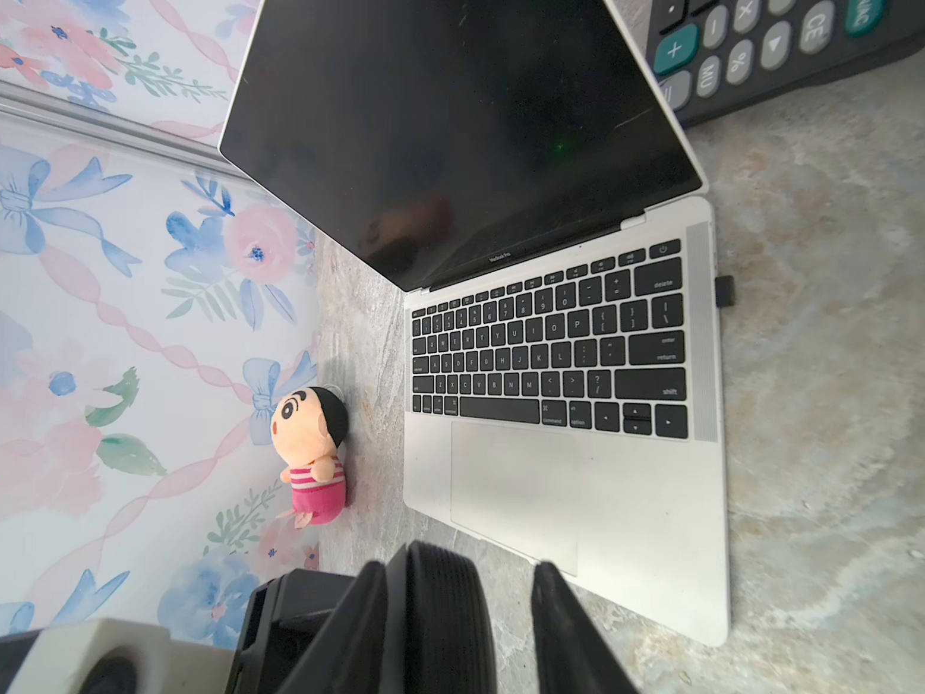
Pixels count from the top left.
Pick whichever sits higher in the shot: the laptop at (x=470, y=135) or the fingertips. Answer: The laptop at (x=470, y=135) is higher in the shot.
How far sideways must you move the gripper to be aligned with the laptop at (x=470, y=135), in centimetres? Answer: 0.2 cm right or so.
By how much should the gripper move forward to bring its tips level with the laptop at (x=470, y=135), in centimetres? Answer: About 19.4 cm, forward only.
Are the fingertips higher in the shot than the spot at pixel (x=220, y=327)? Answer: No.
